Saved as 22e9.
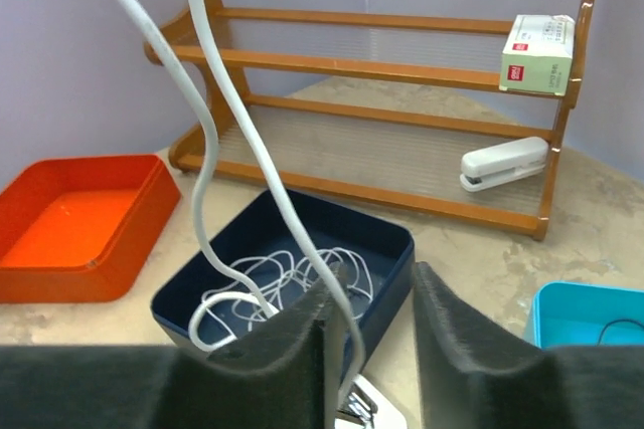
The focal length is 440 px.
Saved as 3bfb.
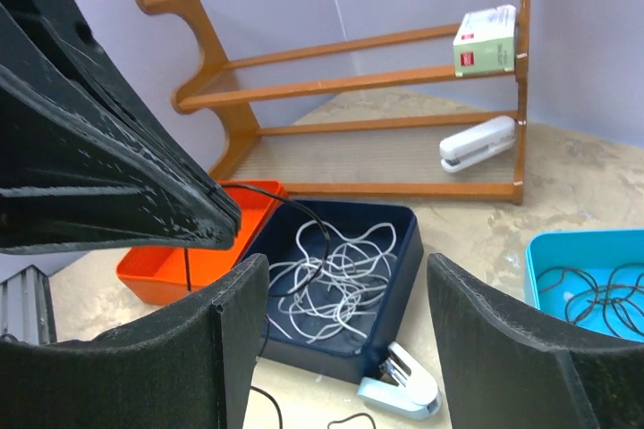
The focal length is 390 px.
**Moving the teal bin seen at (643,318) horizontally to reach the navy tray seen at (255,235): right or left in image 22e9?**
left

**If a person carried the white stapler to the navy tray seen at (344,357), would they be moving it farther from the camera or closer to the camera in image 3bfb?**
closer

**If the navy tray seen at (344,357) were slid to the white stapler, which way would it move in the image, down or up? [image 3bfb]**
up

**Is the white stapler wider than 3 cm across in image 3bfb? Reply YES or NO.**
YES

